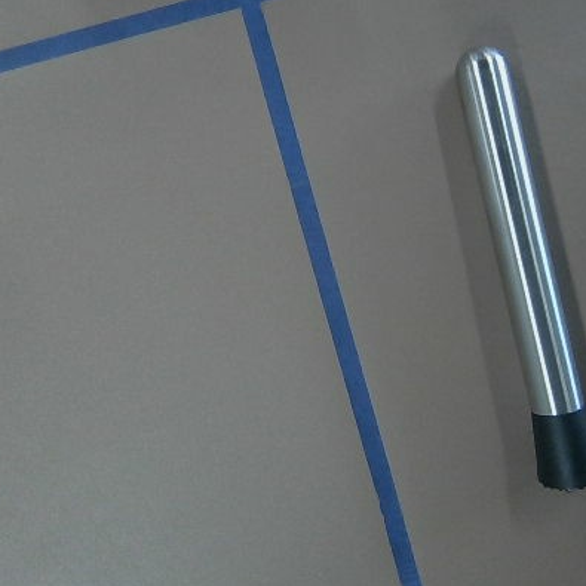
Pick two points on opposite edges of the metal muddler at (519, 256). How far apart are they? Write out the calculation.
Actual size ≈ 21.0 cm
Opposite edges: (470, 53), (575, 487)
Size in pixels = √((575 − 470)² + (487 − 53)²) = 447 px
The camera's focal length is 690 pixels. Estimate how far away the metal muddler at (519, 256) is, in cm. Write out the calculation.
Distance from the camera = focal length × actual size ÷ size in pixels = 690 × 21.0 ÷ 447 = 32.4 cm
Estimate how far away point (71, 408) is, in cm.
33.7
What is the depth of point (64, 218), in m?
0.332
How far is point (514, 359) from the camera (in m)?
0.342
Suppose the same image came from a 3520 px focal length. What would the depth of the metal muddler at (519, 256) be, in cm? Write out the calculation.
Distance from the camera = focal length × actual size ÷ size in pixels = 3520 × 21.0 ÷ 447 = 165.4 cm
